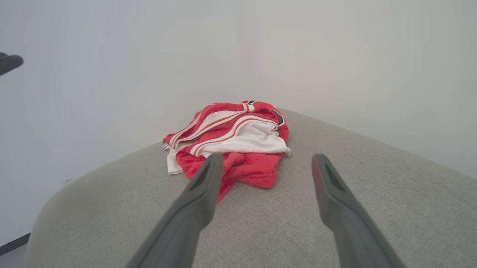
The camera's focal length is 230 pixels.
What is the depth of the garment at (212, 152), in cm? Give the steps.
Actual span: about 20.2 cm
Edges: (167, 164), (287, 134)
Span in the image = sqrt((287 - 167)^2 + (164 - 134)^2) = 124 px
Depth = focal length * actual span / span in the image = 230 * 20.2 / 124 = 37.5 cm
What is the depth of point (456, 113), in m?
0.40
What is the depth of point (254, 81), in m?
0.90
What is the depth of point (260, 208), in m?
0.27
